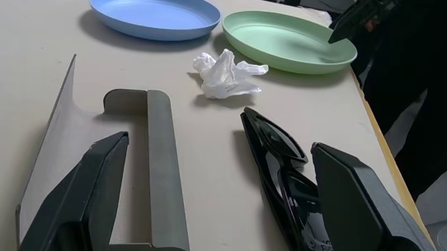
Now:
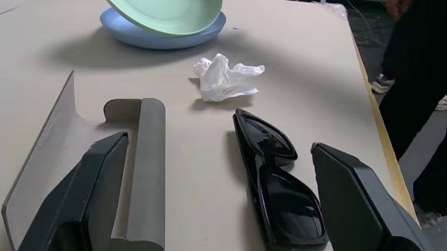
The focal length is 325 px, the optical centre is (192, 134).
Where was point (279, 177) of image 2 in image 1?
[298, 180]
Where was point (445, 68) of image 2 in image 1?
[409, 81]
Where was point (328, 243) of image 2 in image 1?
hidden
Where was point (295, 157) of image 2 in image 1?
[306, 160]
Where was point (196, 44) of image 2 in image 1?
[192, 38]
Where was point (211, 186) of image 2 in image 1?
[224, 187]
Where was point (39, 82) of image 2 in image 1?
[23, 65]
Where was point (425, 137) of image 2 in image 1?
hidden
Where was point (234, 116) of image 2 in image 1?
[243, 115]
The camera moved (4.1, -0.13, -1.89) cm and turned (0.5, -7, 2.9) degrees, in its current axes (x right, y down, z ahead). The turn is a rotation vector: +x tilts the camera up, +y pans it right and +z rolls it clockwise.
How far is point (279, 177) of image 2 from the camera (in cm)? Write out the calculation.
Same point in image 1: (298, 180)
Lens distortion: small
Corrected for the turn = (298, 180) rotated by (-0.5, 7, -2.9) degrees = (347, 179)
Parallax in x = 347 - 279 = 68 px
Pixels from centre = 347 - 192 = 155 px
Depth = (focal length * move right - pixels from centre * move ahead) / parallax = (325 * 4.1 - 155 * (-1.89)) / 68 = (1332.5 - (-292.95)) / 68 = 1625.45 / 68 = 23.9 cm
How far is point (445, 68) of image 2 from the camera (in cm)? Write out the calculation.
Same point in image 1: (409, 81)
Lens distortion: too large to triangulate
Estimated depth: about 82.9 cm
